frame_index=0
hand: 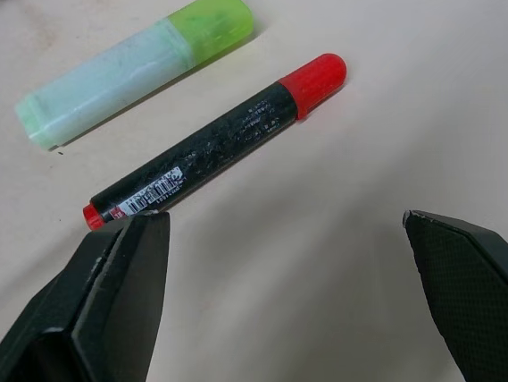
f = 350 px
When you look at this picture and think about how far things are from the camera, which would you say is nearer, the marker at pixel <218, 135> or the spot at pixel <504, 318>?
spot at pixel <504, 318>

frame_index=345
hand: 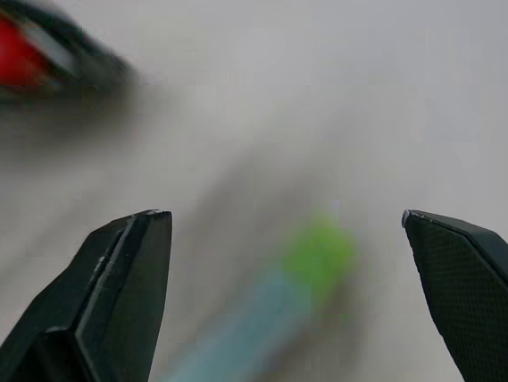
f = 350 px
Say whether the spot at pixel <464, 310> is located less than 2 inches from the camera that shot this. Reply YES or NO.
NO

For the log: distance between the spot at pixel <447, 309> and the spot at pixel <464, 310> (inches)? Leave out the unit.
0.3

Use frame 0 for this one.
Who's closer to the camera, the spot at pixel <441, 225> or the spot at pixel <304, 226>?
spot at pixel <441, 225>

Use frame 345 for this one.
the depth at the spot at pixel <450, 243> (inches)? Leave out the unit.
3.2

